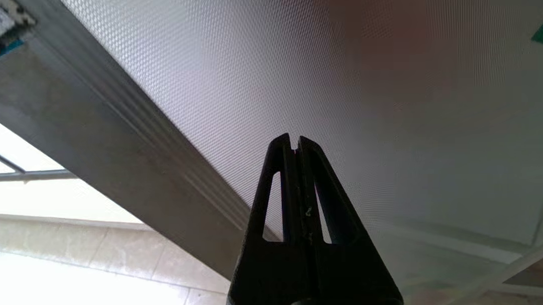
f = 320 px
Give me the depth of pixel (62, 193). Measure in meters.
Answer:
1.895 m.
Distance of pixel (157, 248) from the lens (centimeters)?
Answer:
188.6 cm.
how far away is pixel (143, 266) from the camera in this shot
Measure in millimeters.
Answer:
1850 mm.
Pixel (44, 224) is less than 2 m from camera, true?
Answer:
Nope.
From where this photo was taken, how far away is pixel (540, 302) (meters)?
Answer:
1.045 m.
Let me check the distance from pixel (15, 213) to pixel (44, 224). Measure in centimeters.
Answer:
37.4 cm.
